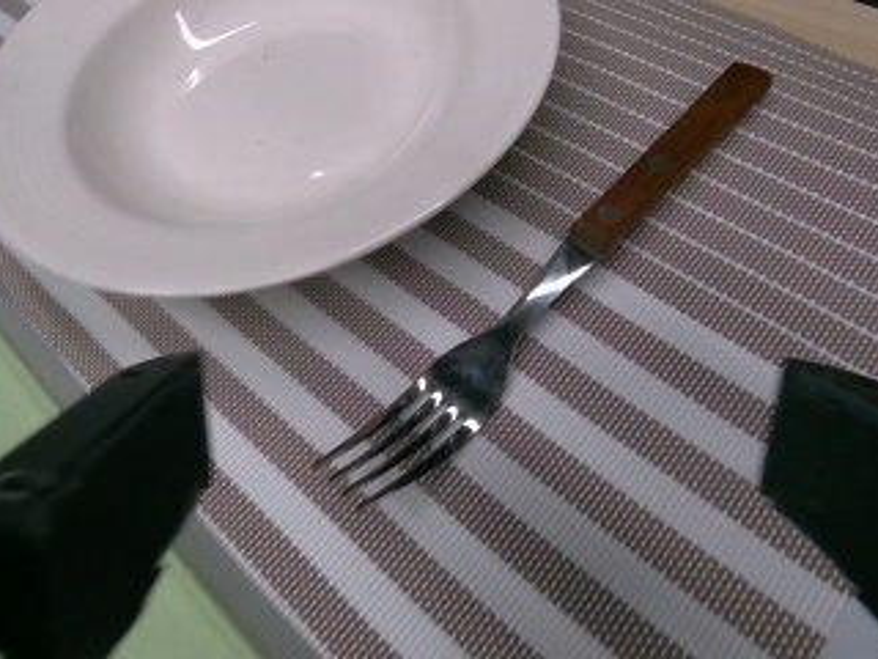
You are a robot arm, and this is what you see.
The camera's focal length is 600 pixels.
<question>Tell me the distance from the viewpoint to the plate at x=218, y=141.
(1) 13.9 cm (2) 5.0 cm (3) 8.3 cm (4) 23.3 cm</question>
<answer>4</answer>
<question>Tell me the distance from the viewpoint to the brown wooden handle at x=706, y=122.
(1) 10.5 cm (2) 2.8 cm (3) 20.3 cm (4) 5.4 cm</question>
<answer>3</answer>
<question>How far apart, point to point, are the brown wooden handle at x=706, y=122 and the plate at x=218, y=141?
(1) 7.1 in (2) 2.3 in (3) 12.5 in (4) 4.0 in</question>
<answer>1</answer>
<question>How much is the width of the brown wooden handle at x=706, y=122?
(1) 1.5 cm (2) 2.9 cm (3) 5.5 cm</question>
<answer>1</answer>
